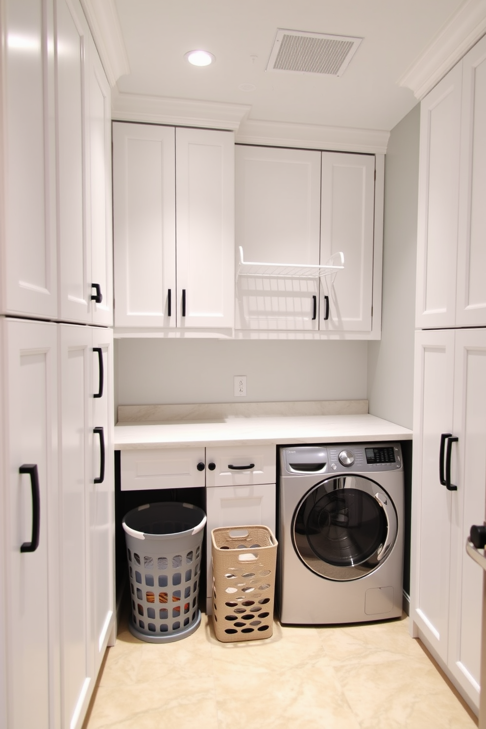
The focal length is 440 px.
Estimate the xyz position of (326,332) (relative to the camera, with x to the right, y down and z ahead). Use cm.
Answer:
(48, -18, 252)

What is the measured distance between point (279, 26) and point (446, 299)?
1197mm

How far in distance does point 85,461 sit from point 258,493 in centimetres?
98

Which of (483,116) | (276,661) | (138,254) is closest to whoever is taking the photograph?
(483,116)

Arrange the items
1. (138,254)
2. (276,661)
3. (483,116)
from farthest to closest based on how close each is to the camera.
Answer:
(138,254) > (276,661) > (483,116)

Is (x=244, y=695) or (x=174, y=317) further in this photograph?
(x=174, y=317)

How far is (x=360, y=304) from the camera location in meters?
2.54

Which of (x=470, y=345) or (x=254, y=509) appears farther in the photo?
(x=254, y=509)

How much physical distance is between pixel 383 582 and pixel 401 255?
65.8 inches

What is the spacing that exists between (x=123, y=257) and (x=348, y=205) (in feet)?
4.23

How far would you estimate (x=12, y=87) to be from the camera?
833 millimetres

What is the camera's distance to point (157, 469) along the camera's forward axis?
2.06 meters

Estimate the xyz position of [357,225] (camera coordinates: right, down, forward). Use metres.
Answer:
(0.66, -0.80, 2.52)

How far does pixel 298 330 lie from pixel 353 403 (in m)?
0.66

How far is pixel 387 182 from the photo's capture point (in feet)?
8.20

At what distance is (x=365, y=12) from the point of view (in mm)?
1545

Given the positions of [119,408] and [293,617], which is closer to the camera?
[293,617]

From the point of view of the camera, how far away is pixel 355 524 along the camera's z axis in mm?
2158

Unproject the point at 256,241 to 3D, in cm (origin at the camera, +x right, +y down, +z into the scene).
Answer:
(8, -69, 246)

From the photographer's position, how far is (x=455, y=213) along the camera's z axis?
1.67 meters

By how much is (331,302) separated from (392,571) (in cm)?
144

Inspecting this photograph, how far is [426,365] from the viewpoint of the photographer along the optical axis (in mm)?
1877

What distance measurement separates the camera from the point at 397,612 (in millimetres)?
2180
